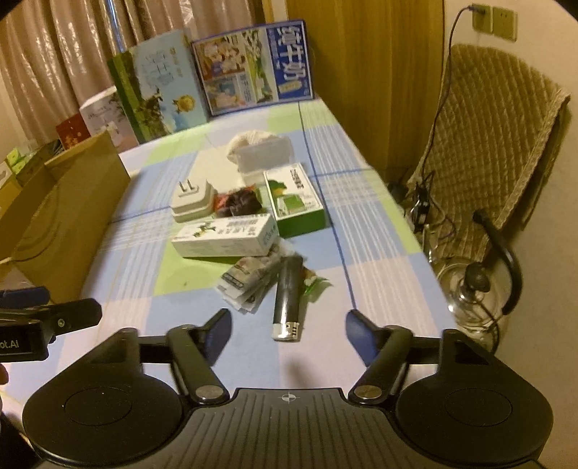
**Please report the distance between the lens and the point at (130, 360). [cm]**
approximately 6.4 centimetres

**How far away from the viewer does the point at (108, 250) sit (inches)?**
approximately 14.1 inches

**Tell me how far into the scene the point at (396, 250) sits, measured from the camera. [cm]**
approximately 28.3 centimetres

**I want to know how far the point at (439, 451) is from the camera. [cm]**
approximately 3.4 centimetres

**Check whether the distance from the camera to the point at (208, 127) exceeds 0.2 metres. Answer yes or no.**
yes

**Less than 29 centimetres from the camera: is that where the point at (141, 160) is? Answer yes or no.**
no

